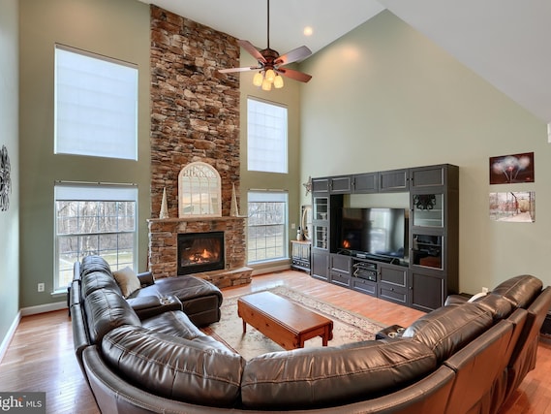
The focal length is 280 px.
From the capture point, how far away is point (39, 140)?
4569mm

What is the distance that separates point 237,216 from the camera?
20.7ft

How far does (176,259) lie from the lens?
558cm

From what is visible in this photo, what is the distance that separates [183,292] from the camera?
152 inches

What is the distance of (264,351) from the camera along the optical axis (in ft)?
10.9

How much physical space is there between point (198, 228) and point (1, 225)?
2.97 meters

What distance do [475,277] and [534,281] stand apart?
203cm

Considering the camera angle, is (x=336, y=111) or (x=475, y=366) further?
(x=336, y=111)

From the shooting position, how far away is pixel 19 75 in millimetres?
4408

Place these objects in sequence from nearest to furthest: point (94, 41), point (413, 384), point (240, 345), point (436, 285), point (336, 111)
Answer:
1. point (413, 384)
2. point (240, 345)
3. point (436, 285)
4. point (94, 41)
5. point (336, 111)

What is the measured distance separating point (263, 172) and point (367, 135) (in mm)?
2605

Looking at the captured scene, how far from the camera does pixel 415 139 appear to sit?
494 centimetres

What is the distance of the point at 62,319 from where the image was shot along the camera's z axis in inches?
171

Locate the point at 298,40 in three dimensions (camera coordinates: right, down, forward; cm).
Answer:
(55, -387, 650)

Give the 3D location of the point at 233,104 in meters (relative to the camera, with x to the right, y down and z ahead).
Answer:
(-0.95, -2.37, 6.54)

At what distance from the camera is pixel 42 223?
460cm

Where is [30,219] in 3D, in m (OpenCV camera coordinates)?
(-3.76, 0.19, 4.51)

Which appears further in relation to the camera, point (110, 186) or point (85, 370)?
point (110, 186)

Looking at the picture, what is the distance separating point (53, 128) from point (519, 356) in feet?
21.2

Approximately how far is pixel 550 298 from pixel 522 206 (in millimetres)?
2038

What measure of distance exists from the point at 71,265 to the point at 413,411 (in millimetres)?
5540

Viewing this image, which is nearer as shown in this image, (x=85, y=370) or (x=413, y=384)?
(x=413, y=384)

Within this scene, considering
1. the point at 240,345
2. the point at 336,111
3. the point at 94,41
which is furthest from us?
the point at 336,111
